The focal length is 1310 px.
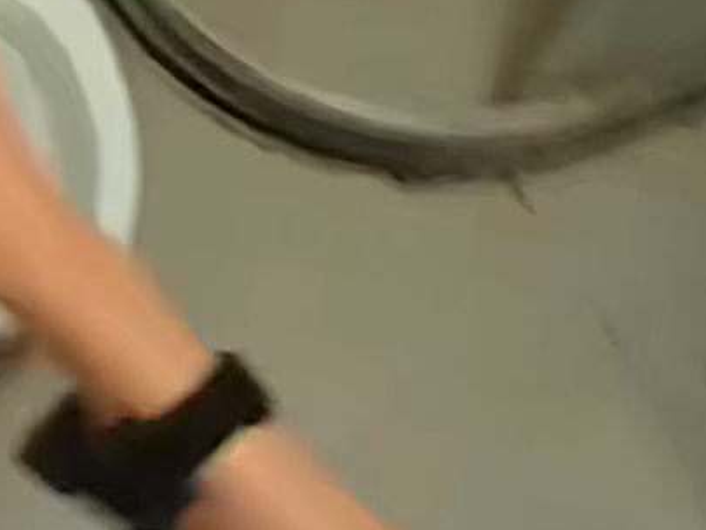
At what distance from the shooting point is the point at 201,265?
1.924 meters

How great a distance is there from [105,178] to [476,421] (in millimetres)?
713

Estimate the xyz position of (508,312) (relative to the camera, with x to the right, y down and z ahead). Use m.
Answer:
(0.196, 0.061, 1.833)

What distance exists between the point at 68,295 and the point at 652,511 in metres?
1.423

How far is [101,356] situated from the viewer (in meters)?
0.412

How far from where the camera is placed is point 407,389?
1910 mm

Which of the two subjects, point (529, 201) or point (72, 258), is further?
point (529, 201)

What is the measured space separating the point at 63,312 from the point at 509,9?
5.382 ft

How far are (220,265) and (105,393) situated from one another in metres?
1.515

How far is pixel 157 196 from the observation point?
1902 mm

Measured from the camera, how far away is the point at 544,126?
1.868 meters

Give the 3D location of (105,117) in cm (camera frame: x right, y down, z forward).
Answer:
(-26.1, -15.7, 137.8)

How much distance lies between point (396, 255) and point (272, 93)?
0.284 meters

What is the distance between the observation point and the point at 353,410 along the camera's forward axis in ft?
6.412

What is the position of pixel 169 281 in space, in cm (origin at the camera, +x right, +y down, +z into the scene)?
(-26.5, 2.6, 191.2)

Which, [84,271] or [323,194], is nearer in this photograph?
[84,271]

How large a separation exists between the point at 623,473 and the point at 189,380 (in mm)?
1411

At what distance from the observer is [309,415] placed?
194.8 cm

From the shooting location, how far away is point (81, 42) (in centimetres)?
138.0

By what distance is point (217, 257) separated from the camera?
1.912m

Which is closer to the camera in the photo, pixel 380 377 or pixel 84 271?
pixel 84 271
